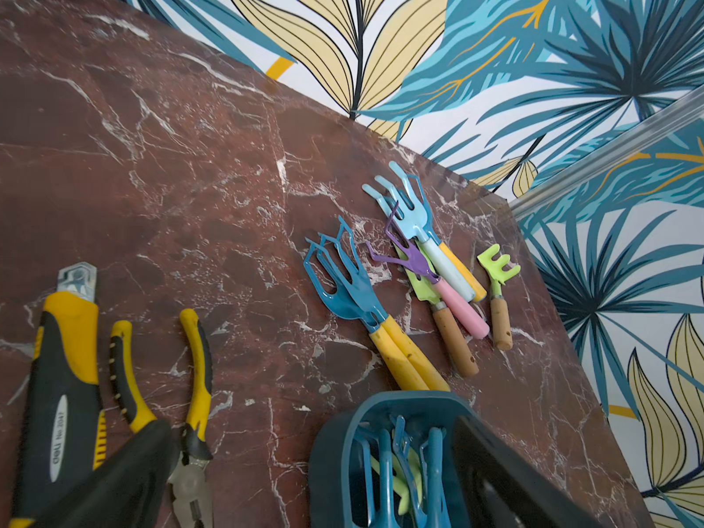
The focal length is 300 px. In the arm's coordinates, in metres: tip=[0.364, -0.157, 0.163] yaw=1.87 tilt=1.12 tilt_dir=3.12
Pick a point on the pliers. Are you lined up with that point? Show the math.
Pliers: at (190, 449)
Going straight down, the gripper lands at: (198, 444)
Error right in the image ≈ -0.004 m
Error up in the image ≈ -0.003 m
Image right, in the arm's axes = (cos(yaw), sin(yaw)) = (cos(1.87), sin(1.87)) = (-0.295, 0.956)
Image up, in the arm's axes = (-sin(yaw), cos(yaw)) = (-0.956, -0.295)
Move = error right × image right + error up × image up = -0.004 × (-0.295, 0.956) + (-0.003) × (-0.956, -0.295) = (0.004, -0.003) m
Target = tip + move = (0.364, -0.157) + (0.004, -0.003) = (0.368, -0.160) m
Distance to move = √(0.004² + (-0.003)²) = 0.005 m
Lined up (within 0.02 m)? 0.005 < 0.02, so yes
